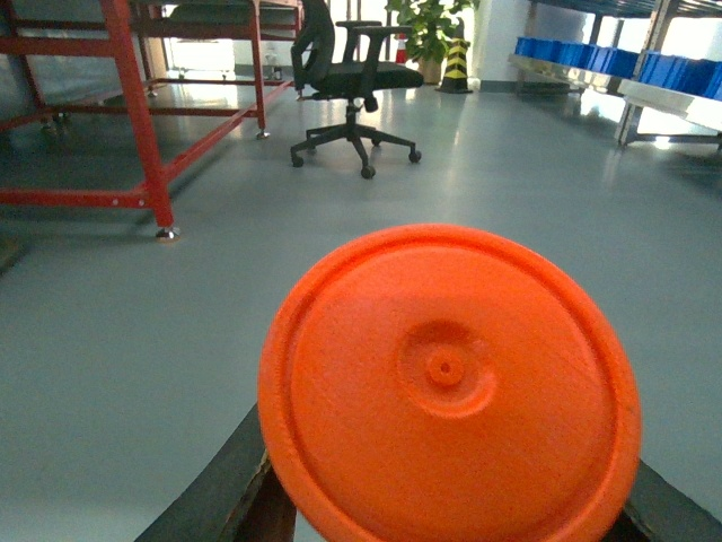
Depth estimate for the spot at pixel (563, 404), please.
About 2.5in from the camera.
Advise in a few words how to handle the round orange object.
Grip its rim gently and evenly.
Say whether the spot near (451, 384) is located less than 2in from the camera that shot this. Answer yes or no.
no
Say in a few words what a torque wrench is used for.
Tightening bolts to a set torque.
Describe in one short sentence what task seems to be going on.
A gripper seems to be holding or picking up a round orange object.
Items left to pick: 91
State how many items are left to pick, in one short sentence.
There are 91 items left to pick.
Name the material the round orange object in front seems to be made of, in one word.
Plastic
